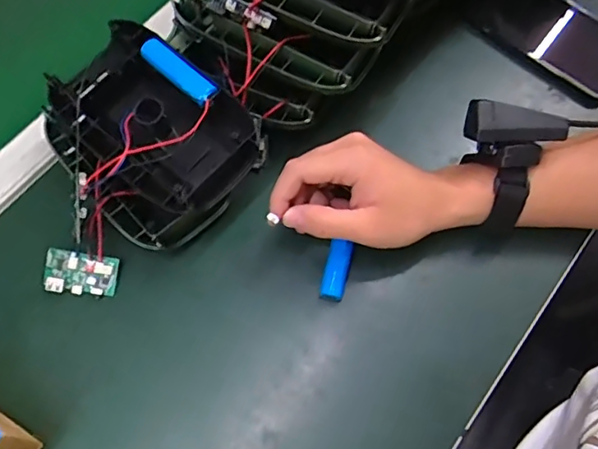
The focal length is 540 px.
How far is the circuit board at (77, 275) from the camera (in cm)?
42.3
